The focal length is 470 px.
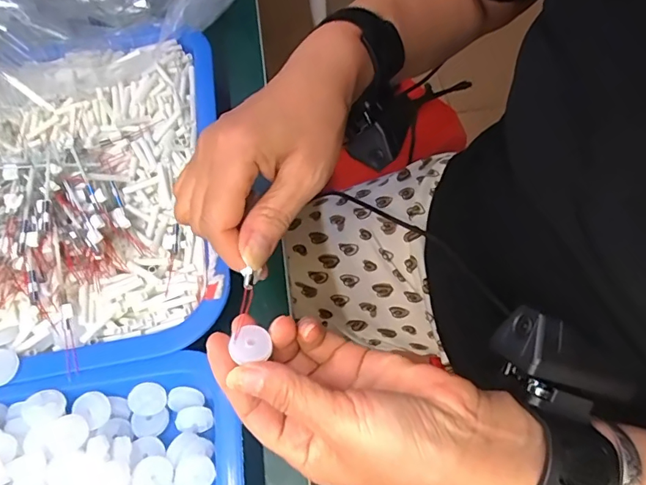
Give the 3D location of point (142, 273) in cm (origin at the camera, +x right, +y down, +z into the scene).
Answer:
(-11.9, 2.0, 31.0)

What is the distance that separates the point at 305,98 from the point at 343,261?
10.16 inches

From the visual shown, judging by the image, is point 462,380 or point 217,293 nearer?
point 462,380

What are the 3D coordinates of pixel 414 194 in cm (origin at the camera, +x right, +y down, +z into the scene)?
(9.8, -5.1, 50.1)

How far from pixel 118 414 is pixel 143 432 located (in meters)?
0.02

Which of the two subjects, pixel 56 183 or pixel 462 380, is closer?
pixel 462 380

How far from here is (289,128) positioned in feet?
0.80

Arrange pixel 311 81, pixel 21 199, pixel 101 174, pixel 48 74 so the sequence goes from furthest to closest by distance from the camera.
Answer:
pixel 48 74, pixel 101 174, pixel 21 199, pixel 311 81

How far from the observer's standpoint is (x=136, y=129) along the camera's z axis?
1.200ft

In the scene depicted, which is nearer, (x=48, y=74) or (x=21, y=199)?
(x=21, y=199)

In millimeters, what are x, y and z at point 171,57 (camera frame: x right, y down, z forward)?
(-127, -155, 397)

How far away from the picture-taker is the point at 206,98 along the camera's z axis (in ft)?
1.25

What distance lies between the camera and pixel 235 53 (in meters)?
0.48

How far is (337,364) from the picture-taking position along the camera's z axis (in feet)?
0.83

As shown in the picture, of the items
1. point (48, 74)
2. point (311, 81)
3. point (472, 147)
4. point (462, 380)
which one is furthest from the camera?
point (472, 147)

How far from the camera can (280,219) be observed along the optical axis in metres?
0.25

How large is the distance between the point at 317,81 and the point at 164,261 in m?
0.15

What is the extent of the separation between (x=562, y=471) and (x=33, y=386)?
11.03 inches

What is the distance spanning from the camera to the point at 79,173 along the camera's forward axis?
33.0 centimetres

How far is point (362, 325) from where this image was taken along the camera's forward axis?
513 mm

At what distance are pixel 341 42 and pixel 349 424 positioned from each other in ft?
0.71

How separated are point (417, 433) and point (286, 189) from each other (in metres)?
0.14

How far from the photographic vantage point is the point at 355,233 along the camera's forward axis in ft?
1.62
